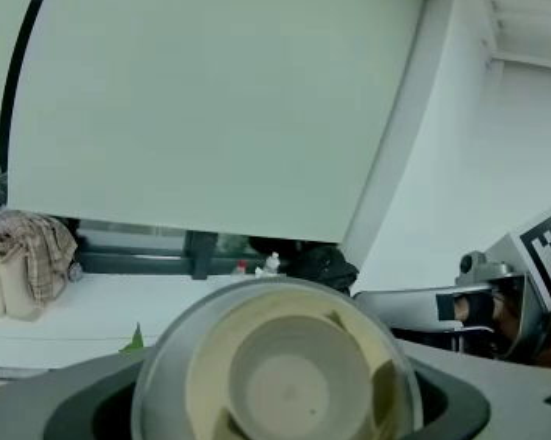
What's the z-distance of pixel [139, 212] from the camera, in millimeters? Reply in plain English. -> That's 842 mm.
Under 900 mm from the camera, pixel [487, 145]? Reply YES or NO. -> NO
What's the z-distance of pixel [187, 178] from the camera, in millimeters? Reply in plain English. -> Roughly 895 mm from the viewpoint.
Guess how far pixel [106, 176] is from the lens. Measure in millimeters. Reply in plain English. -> Estimated at 736 mm.
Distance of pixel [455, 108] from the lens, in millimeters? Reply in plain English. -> Somewhere near 1333 mm.
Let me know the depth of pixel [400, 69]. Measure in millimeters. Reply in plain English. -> It's roughly 1235 mm from the lens.
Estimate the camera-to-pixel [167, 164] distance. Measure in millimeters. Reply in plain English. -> Roughly 836 mm.
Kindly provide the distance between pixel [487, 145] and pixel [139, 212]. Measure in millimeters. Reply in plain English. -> I get 2604 mm.
